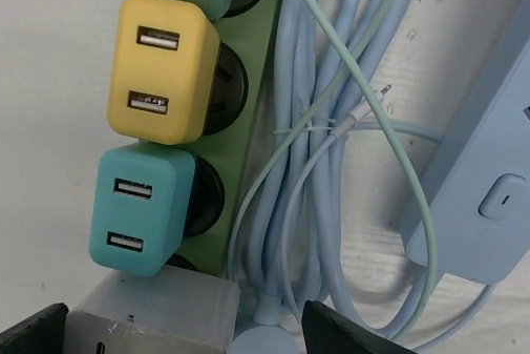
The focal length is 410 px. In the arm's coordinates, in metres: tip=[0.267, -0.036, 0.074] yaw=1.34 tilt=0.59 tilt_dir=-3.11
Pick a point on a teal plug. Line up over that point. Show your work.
Teal plug: pixel (145, 179)
Where the gripper would land: (186, 307)
Offset right in the image ≈ -0.011 m
Offset up in the image ≈ 0.047 m
Image right, in the arm's axes = (cos(yaw), sin(yaw)) = (cos(1.34), sin(1.34)) = (0.229, 0.973)
Image up, in the arm's axes = (-sin(yaw), cos(yaw)) = (-0.973, 0.229)
Move = offset right × image right + offset up × image up = -0.011 × (0.229, 0.973) + 0.047 × (-0.973, 0.229) = (-0.048, 0.000) m
New position = tip + move = (0.267, -0.036) + (-0.048, 0.000) = (0.219, -0.036) m
Length of the move = √((-0.048)² + 0.000²) = 0.048 m
Lined up before the move (within 0.02 m)? 0.048 ≥ 0.02, so no
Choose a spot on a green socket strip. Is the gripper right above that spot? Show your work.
Green socket strip: pixel (246, 32)
Where the gripper would land: (186, 307)
Offset right in the image ≈ 0.015 m
Offset up in the image ≈ 0.098 m
Image right, in the arm's axes = (cos(yaw), sin(yaw)) = (cos(1.34), sin(1.34)) = (0.229, 0.973)
Image up, in the arm's axes = (-sin(yaw), cos(yaw)) = (-0.973, 0.229)
Move = offset right × image right + offset up × image up = 0.015 × (0.229, 0.973) + 0.098 × (-0.973, 0.229) = (-0.092, 0.037) m
New position = tip + move = (0.267, -0.036) + (-0.092, 0.037) = (0.175, 0.001) m
Length of the move = √((-0.092)² + 0.037²) = 0.099 m
Lined up (within 0.02 m)? 0.099 ≥ 0.02, so no
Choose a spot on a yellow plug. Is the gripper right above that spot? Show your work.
Yellow plug: pixel (166, 55)
Where the gripper would land: (186, 307)
Offset right in the image ≈ -0.004 m
Offset up in the image ≈ 0.082 m
Image right, in the arm's axes = (cos(yaw), sin(yaw)) = (cos(1.34), sin(1.34)) = (0.229, 0.973)
Image up, in the arm's axes = (-sin(yaw), cos(yaw)) = (-0.973, 0.229)
Move = offset right × image right + offset up × image up = -0.004 × (0.229, 0.973) + 0.082 × (-0.973, 0.229) = (-0.081, 0.015) m
New position = tip + move = (0.267, -0.036) + (-0.081, 0.015) = (0.186, -0.021) m
Length of the move = √((-0.081)² + 0.015²) = 0.082 m
Lined up (within 0.02 m)? 0.082 ≥ 0.02, so no
